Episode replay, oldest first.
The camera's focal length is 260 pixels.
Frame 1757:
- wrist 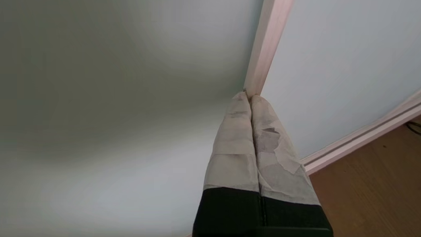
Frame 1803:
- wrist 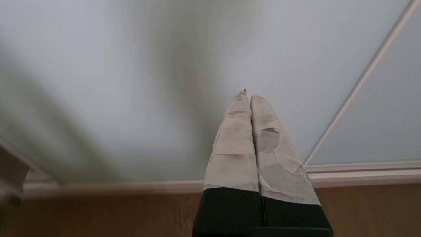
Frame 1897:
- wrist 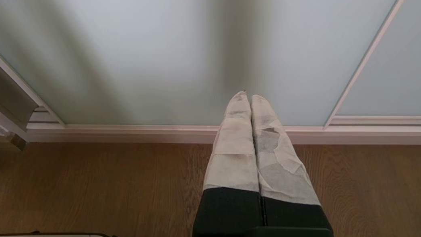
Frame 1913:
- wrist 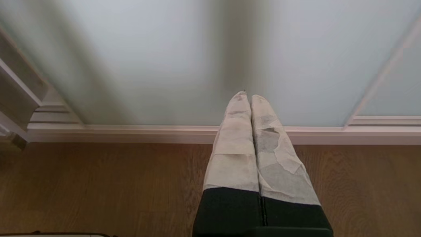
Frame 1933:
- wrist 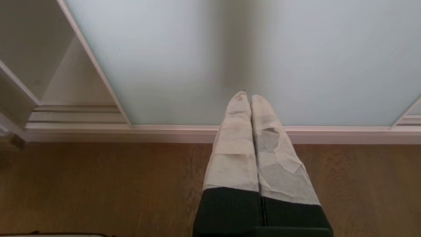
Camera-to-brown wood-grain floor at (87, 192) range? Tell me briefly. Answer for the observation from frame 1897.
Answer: I'd say 0.801 m.
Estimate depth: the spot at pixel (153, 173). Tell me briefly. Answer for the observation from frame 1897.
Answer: It's roughly 0.826 m from the lens.
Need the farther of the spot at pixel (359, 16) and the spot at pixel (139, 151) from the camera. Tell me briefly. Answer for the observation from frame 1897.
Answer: The spot at pixel (139, 151).
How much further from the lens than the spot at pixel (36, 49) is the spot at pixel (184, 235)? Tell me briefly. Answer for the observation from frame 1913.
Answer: 0.143 m more distance.
